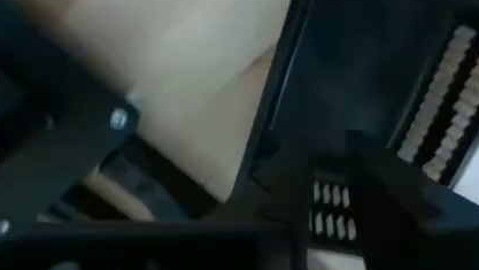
the basket seen at [381, 91] sideways correction ... 4.5 cm right
the basket seen at [381, 91] forward offset from the gripper tips along the approach axis ... 12.0 cm
